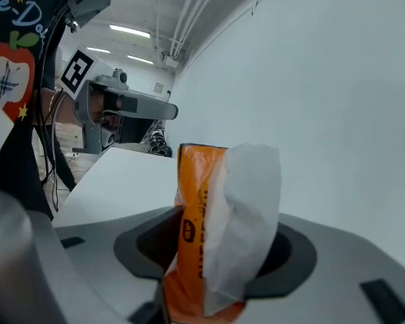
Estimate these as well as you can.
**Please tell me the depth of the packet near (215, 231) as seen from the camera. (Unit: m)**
0.078 metres

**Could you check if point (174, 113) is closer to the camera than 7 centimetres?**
no

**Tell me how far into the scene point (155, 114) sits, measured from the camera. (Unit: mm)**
151 millimetres

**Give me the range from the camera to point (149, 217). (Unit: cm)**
7.8 centimetres

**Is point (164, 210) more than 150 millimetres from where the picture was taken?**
no

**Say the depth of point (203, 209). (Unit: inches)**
3.5 inches

